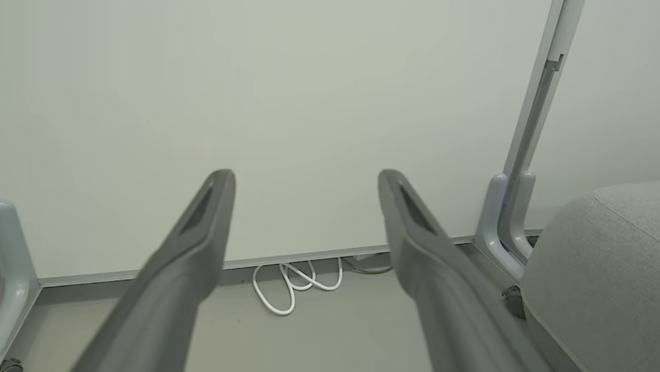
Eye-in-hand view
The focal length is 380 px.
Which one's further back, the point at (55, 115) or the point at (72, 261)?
point at (72, 261)

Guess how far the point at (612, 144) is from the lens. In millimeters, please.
891

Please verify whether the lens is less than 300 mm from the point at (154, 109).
no

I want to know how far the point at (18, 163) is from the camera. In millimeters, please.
571

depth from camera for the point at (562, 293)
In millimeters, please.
599

